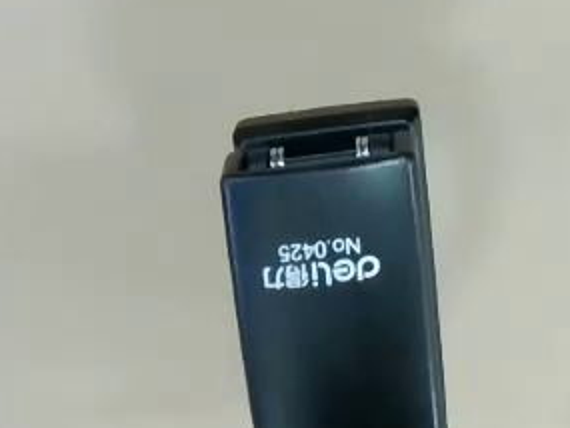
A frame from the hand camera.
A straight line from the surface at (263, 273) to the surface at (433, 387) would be 0.03 m long.
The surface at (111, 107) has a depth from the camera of 0.30 m.
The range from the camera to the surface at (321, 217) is 0.10 m.
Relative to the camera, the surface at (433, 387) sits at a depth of 0.10 m.
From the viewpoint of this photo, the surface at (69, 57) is 0.29 m away.
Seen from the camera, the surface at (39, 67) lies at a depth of 0.29 m.
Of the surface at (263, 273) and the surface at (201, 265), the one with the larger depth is the surface at (201, 265).
